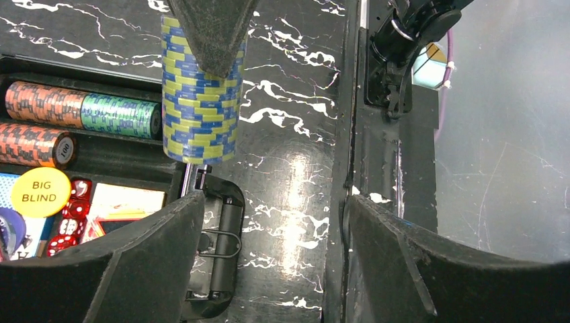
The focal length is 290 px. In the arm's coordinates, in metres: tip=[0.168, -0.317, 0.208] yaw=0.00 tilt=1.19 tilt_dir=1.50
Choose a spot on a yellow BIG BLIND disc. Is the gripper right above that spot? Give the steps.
Yellow BIG BLIND disc: at (42, 186)
Where the gripper would land: (244, 230)
Gap right in the image ≈ -0.196 m
Gap up in the image ≈ 0.033 m
Image right, in the arm's axes = (cos(yaw), sin(yaw)) = (cos(0.00), sin(0.00)) = (1.000, 0.000)
Image up, in the arm's axes = (-sin(yaw), cos(yaw)) = (0.000, 1.000)
Move = gap right × image right + gap up × image up = -0.196 × (1.000, 0.000) + 0.033 × (0.000, 1.000) = (-0.196, 0.033) m
Target = tip + move = (0.168, -0.317) + (-0.196, 0.033) = (-0.028, -0.284) m
Length of the move = √((-0.196)² + 0.033²) = 0.199 m
Lined up (within 0.02 m)? 0.199 ≥ 0.02, so no
